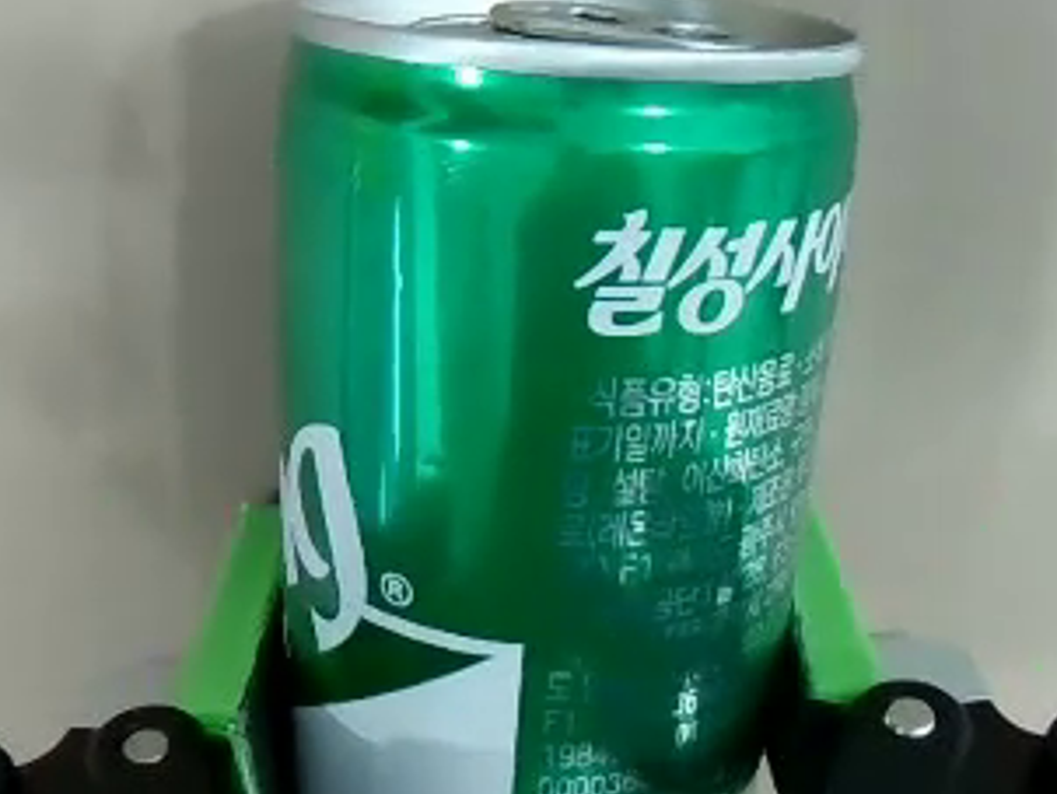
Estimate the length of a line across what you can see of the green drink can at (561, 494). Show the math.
Real size ~ 4.7 cm
Endpoints: (281, 480), (802, 507)
Apparent size = sqrt((802 - 281)**2 + (507 - 480)**2) = 522 px
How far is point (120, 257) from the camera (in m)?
0.138
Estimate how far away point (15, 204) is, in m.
0.135
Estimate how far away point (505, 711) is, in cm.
10.5
